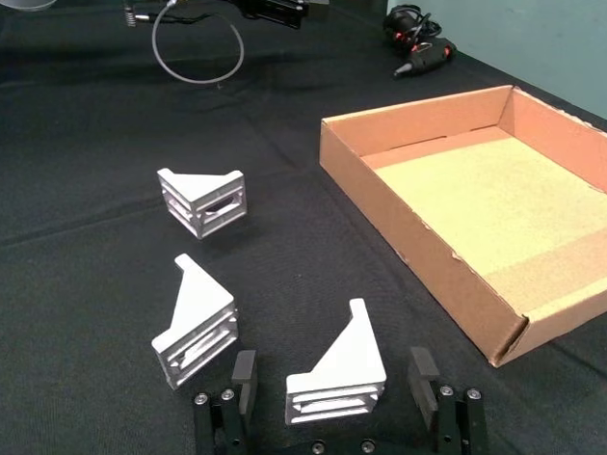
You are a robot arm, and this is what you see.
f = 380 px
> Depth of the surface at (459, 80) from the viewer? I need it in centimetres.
Approx. 46.7 centimetres
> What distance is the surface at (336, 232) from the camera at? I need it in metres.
Approx. 0.255 metres
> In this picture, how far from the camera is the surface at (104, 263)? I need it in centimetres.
Approx. 22.9 centimetres
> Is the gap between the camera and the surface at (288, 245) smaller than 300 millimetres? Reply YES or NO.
YES
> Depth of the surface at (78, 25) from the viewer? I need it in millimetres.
Approx. 554 millimetres
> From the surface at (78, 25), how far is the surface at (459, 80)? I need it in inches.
Approx. 21.3 inches
